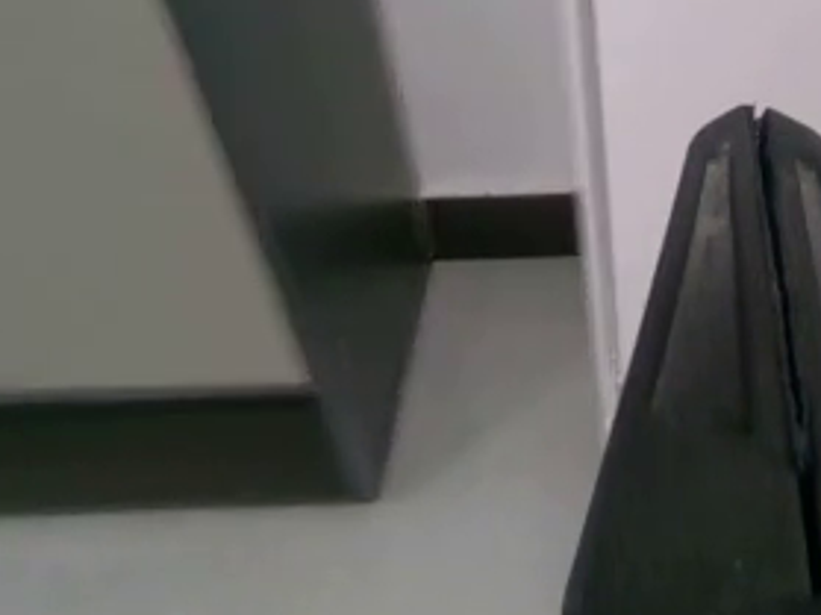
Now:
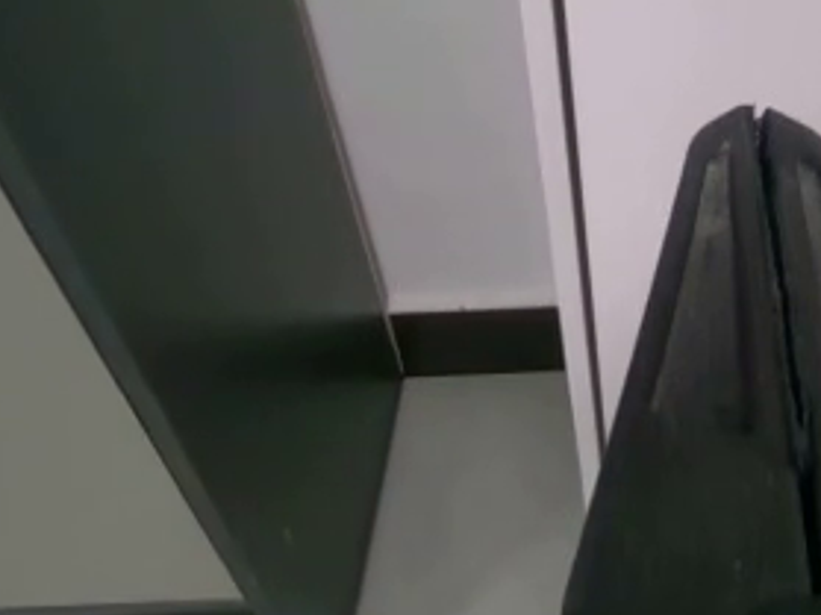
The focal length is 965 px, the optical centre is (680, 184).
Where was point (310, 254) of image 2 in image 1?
[362, 126]
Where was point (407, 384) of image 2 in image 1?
[435, 266]
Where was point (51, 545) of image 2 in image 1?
[161, 329]
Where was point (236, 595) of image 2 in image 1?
[306, 385]
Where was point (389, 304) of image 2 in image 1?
[422, 189]
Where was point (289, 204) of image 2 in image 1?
[348, 77]
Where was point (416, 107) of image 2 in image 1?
[451, 9]
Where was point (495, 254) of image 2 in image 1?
[516, 147]
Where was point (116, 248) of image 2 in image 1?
[231, 61]
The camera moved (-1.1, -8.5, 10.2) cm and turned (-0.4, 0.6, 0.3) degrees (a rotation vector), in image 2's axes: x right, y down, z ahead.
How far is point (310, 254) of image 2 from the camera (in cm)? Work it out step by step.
Match in image 1: (362, 126)
Lens distortion: small
With the camera's turn undone = (362, 126) rotated by (0.4, -0.6, -0.3) degrees = (350, 121)
Disparity in y = 121 - 254 = -133 px
Pixels from centre = 121 - 184 = -63 px
Depth = (focal length * move down - pixels from centre * move ahead) / disparity = (965 * (-8.5) - (-63) * 10.2) / (-133) = (-8202.5 - (-642.6)) / (-133) = -7559.9 / (-133) = 56.8 cm
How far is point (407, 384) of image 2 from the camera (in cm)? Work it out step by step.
Match in image 1: (435, 266)
Lens distortion: small
With the camera's turn undone = (435, 266) rotated by (0.4, -0.6, -0.3) degrees = (425, 261)
Disparity in y = 261 - 384 = -123 px
Pixels from centre = 261 - 184 = 77 px
Depth = (focal length * move down - pixels from centre * move ahead) / disparity = (965 * (-8.5) - 77 * 10.2) / (-123) = (-8202.5 - 785.4) / (-123) = -8987.9 / (-123) = 73.1 cm
